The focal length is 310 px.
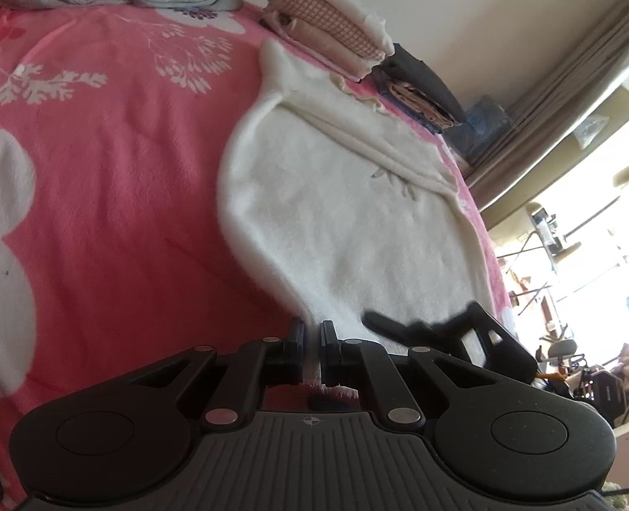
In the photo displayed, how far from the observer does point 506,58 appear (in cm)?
128.8

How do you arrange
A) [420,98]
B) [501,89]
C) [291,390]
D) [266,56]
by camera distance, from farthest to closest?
[501,89] → [420,98] → [266,56] → [291,390]

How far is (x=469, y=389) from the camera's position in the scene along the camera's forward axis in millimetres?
67

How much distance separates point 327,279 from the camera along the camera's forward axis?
0.898 ft

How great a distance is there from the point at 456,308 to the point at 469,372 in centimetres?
33.1

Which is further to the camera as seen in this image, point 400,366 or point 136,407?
point 400,366

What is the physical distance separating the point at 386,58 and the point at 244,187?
695 millimetres

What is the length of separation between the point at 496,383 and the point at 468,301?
0.38m

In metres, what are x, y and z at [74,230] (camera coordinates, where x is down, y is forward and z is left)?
(-0.016, 0.158, 0.158)

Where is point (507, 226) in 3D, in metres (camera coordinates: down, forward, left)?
(-0.199, 1.847, -1.344)

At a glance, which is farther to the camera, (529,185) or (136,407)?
(529,185)

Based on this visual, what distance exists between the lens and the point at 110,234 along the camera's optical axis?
174 mm

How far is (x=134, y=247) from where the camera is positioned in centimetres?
18.2

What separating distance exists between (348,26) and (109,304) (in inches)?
26.86

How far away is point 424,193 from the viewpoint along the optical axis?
0.49m

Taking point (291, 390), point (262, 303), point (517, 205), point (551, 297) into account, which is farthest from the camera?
point (551, 297)

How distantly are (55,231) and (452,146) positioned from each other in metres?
1.86

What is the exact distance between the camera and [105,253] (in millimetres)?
167

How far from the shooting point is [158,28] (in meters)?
0.32

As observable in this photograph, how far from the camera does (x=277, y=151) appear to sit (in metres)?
0.31

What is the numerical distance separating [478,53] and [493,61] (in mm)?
112

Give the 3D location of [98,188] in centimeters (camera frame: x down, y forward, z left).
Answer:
(-4.8, 18.0, 15.6)

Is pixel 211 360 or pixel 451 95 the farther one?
pixel 451 95
